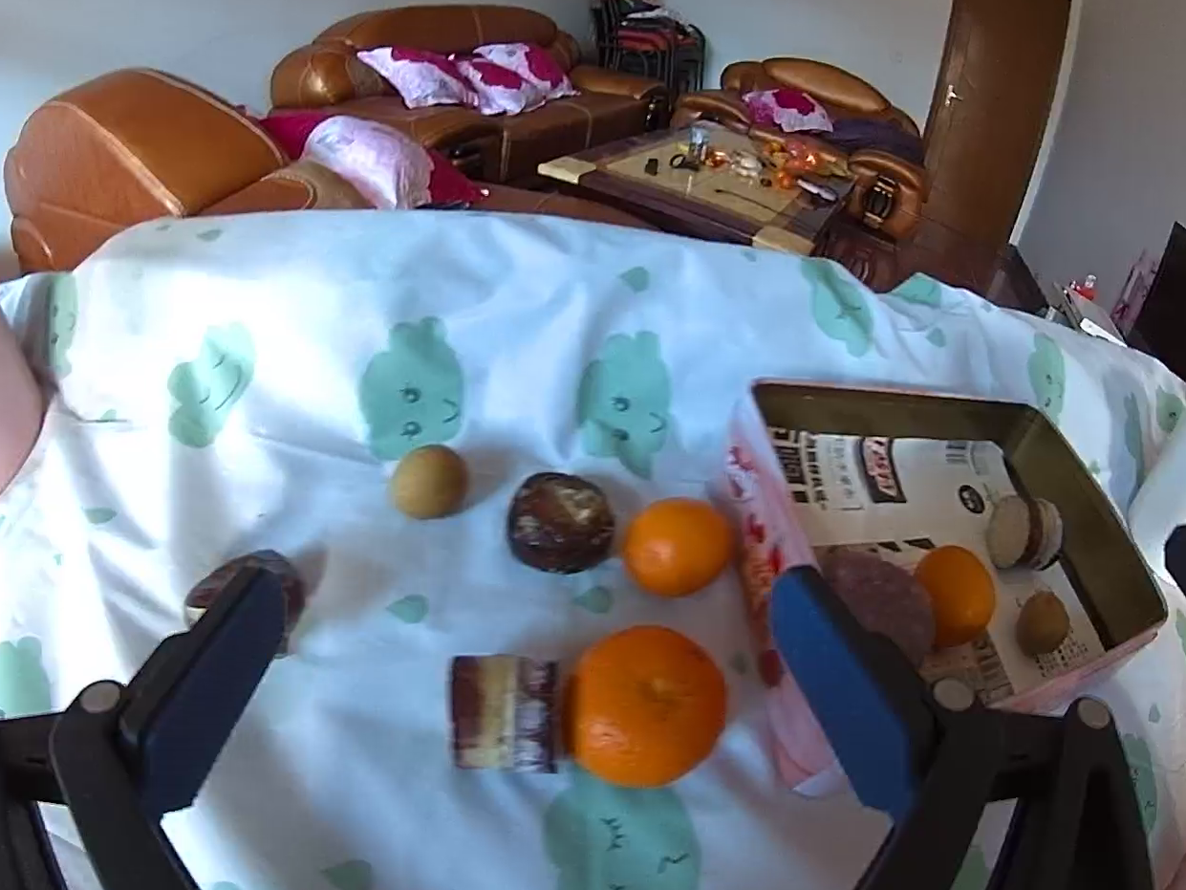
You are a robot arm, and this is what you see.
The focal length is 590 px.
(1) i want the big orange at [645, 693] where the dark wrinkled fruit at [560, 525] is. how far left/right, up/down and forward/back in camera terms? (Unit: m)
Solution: 0.019 m left / 0.033 m up / 0.059 m forward.
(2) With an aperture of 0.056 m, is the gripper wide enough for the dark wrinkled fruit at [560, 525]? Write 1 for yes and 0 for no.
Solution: 1
